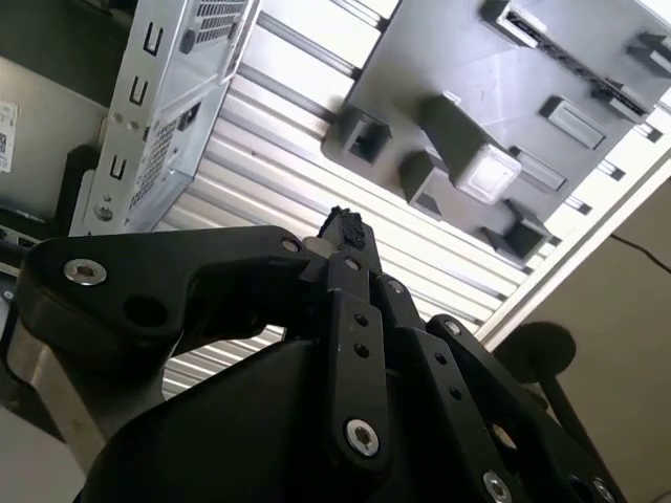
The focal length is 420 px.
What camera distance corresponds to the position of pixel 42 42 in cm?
20.9

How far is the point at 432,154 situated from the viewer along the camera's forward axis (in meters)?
0.349

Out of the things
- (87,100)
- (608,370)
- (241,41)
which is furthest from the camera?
(608,370)

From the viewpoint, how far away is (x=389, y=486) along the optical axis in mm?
65

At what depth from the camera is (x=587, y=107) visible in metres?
0.328

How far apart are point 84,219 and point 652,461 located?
2.737 metres

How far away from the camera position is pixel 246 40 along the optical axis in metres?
0.311

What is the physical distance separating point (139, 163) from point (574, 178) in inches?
13.66

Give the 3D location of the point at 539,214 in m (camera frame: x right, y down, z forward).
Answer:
(0.189, -0.034, 0.381)

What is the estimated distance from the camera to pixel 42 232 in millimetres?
216

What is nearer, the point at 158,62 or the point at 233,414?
the point at 233,414

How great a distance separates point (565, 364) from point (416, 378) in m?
1.817

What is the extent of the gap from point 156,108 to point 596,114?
1.082 feet

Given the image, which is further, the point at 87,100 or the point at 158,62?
the point at 87,100

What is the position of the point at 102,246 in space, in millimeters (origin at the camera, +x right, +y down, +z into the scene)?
(-43, -1, 77)

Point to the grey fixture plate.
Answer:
(441, 64)

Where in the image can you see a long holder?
(545, 39)

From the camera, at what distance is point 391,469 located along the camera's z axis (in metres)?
0.062

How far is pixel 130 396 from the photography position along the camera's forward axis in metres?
0.066
